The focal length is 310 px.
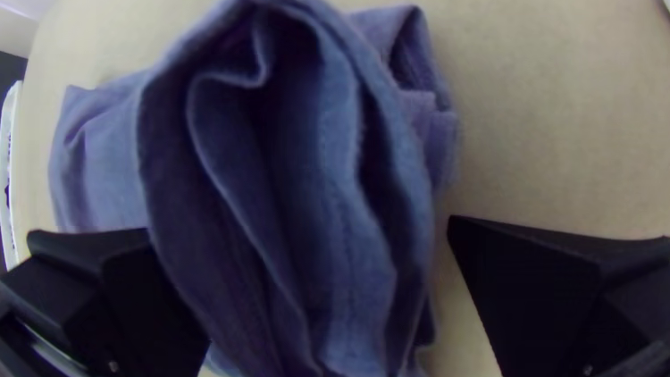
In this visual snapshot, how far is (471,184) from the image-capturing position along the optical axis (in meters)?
0.12

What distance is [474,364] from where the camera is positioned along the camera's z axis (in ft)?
0.38

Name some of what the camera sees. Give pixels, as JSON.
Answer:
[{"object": "t-shirt", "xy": [281, 172]}]

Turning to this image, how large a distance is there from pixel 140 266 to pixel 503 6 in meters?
0.16

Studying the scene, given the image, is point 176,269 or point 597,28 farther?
point 597,28

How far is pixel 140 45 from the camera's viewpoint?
7.02 inches

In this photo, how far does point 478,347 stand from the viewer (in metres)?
0.12

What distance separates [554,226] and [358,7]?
133 mm

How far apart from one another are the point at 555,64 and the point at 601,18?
0.143 feet

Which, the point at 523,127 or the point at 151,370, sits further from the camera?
the point at 523,127

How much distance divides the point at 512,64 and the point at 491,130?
0.03 meters

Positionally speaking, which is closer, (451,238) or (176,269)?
(176,269)

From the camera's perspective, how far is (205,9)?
15.6 centimetres

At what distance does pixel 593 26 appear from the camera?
9.0cm

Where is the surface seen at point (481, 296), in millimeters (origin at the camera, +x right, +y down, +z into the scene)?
(43, 34, 82)

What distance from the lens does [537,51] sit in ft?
0.33

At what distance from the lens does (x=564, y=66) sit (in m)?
0.10

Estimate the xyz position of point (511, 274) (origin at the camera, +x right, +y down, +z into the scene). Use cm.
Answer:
(4.4, 2.3, 6.7)
